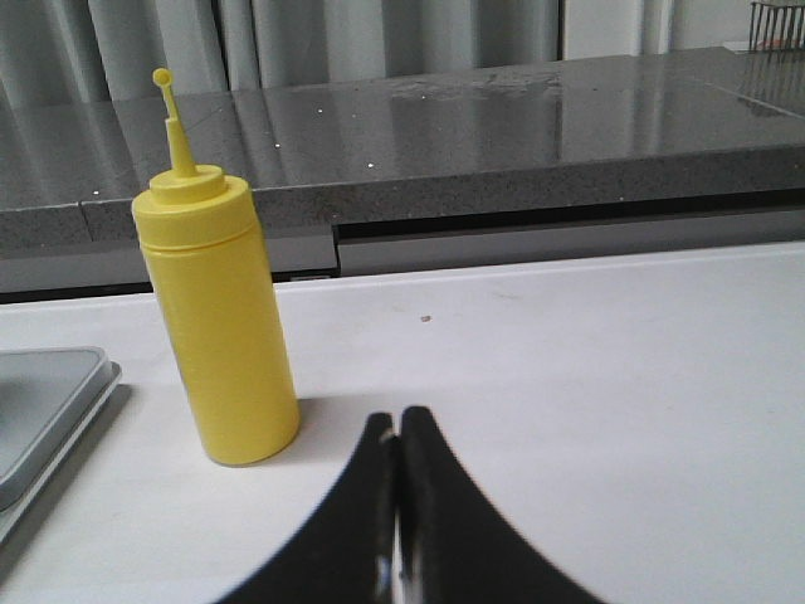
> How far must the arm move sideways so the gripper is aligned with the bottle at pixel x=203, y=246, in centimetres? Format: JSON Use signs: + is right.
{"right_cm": -9.9}
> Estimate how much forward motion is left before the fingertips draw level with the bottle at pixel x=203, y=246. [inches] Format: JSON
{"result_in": 7.8}
